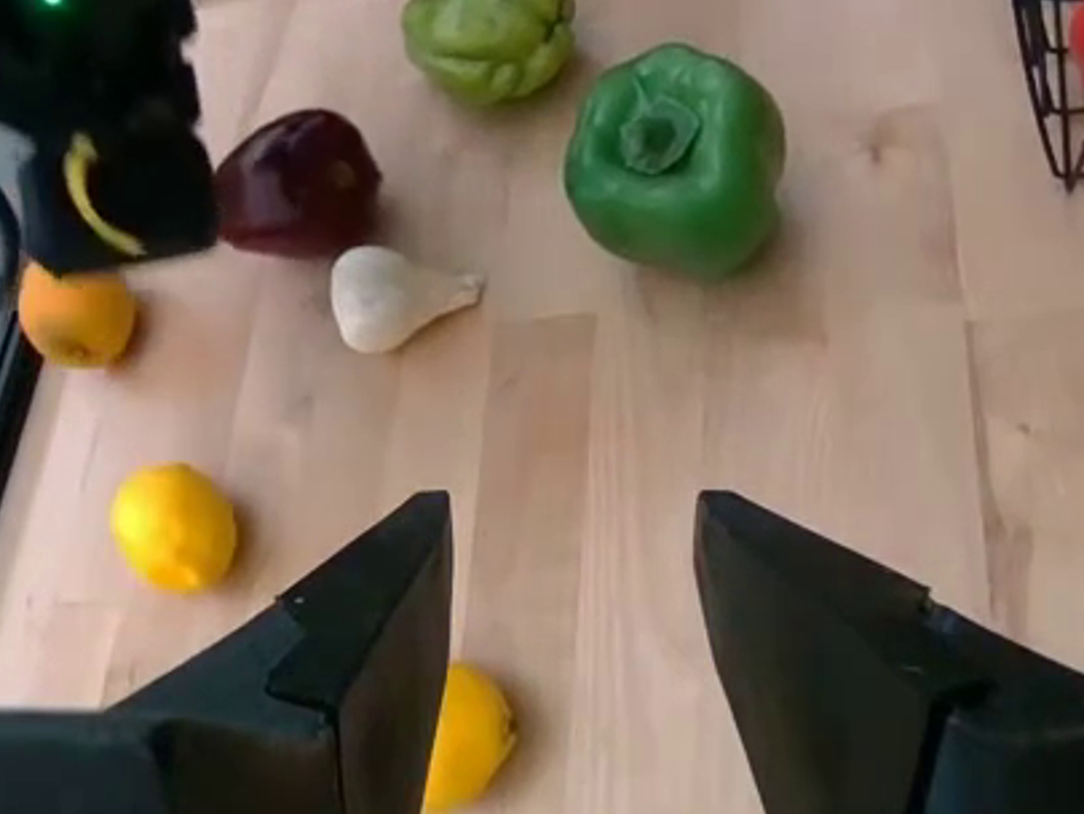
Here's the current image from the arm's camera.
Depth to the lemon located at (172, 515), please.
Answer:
37.8cm.
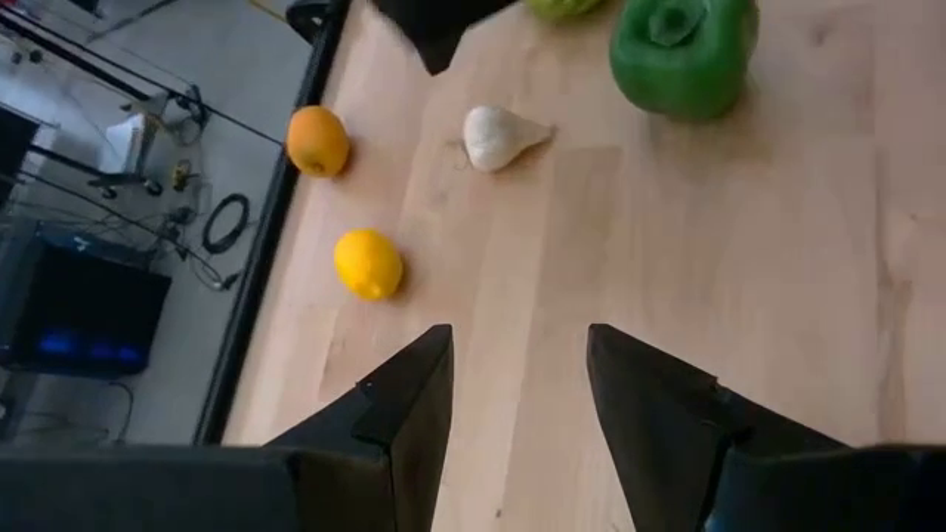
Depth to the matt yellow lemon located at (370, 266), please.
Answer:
36.9cm.
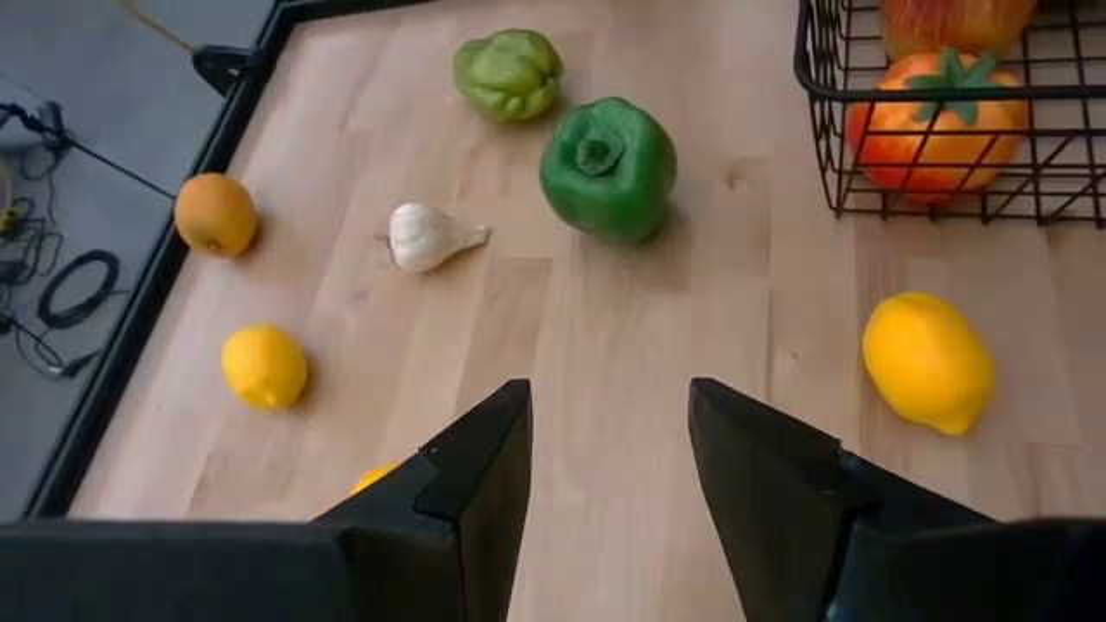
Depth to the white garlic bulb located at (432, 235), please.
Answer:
38.3cm.
